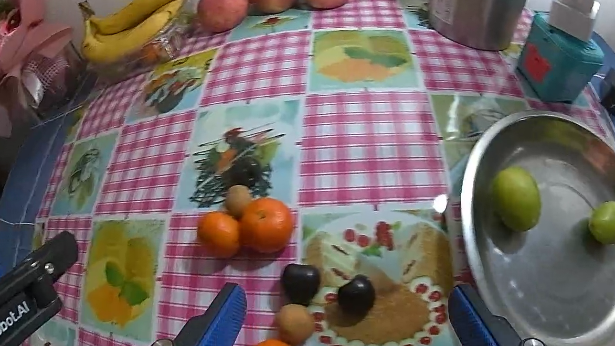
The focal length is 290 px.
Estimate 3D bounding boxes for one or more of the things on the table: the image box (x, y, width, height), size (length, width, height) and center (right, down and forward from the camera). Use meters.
black round fruit: [337, 275, 39, 41]; [0.025, 0.024, 0.020]; [0.033, 0.084, 0.182] m
black round fruit: [281, 263, 39, 43]; [0.026, 0.025, 0.021]; [-0.005, 0.078, 0.192] m
black round fruit: [225, 156, 38, 32]; [0.039, 0.022, 0.018]; [-0.057, 0.000, 0.249] m

